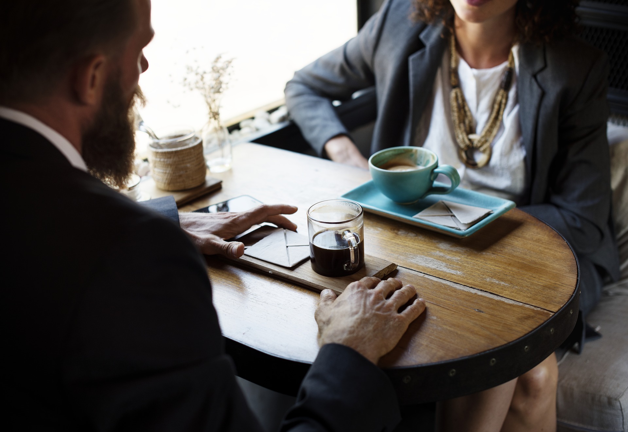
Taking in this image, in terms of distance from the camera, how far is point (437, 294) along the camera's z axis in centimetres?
93

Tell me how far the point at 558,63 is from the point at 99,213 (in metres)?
1.47

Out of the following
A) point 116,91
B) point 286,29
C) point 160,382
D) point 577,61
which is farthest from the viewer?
point 286,29

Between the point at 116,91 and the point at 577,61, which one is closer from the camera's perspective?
the point at 116,91

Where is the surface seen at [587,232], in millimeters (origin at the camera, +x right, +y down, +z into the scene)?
(797, 49, 1493)

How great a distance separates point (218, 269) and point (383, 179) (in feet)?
1.46

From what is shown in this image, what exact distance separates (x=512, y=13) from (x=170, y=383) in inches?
65.2

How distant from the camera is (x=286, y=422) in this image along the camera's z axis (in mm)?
725

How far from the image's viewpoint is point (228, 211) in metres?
1.27

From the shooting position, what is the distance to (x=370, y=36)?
1.93m

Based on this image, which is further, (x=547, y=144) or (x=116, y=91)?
(x=547, y=144)

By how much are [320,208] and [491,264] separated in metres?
0.36

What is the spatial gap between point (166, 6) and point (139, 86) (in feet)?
3.63

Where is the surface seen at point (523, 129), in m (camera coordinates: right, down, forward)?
(0.67, -0.27, 1.63)

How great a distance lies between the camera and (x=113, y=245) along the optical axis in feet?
1.90

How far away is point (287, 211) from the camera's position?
119cm

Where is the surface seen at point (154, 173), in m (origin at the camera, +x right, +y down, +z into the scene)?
(-0.45, -0.12, 1.44)

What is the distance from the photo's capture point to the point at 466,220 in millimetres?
1146

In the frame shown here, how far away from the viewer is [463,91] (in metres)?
1.80

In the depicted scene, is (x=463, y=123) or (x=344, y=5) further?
(x=344, y=5)

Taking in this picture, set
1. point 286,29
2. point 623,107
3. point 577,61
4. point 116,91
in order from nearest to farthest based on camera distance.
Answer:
point 116,91
point 577,61
point 623,107
point 286,29

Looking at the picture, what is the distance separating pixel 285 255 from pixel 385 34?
117 centimetres

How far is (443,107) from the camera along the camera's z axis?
1.81 m
